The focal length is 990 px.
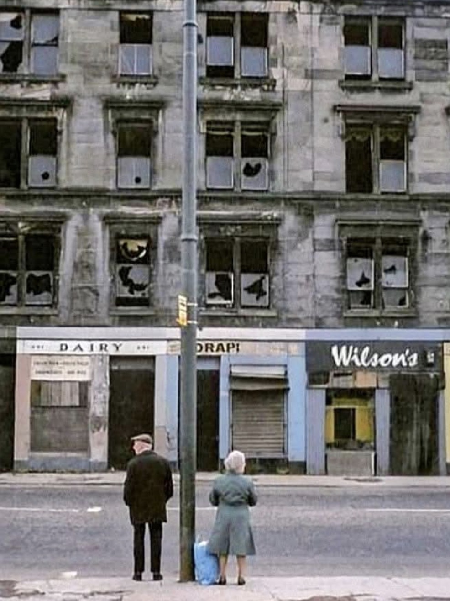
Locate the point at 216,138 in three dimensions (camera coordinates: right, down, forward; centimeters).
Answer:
(-26, -471, 2888)

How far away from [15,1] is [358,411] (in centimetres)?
1552

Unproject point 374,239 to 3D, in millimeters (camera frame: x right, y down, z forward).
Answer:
(4320, -1774, 28641)

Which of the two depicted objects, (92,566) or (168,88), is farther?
(168,88)

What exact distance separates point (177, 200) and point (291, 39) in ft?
19.4

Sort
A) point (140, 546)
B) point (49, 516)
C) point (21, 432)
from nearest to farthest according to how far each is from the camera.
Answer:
point (140, 546) → point (49, 516) → point (21, 432)

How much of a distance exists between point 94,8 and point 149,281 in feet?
26.7

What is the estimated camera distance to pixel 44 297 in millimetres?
28109

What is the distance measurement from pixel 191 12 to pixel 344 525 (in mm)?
8815

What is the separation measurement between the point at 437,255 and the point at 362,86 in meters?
5.45

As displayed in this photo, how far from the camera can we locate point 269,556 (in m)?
13.4

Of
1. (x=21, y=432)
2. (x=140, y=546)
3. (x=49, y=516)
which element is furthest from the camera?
(x=21, y=432)

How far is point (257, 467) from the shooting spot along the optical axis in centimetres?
2773

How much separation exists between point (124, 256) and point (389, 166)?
8175 mm

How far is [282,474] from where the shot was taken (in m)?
27.7

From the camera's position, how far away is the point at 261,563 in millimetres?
12828

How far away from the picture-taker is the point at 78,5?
94.9 ft

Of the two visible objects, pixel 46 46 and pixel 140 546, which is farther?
pixel 46 46

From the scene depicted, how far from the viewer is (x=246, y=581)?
36.1ft

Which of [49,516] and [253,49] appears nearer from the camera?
[49,516]

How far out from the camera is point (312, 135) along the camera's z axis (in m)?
28.7

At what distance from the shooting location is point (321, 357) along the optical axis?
2791cm

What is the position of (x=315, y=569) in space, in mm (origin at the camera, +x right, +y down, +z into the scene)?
(1123, 3334, 12281)
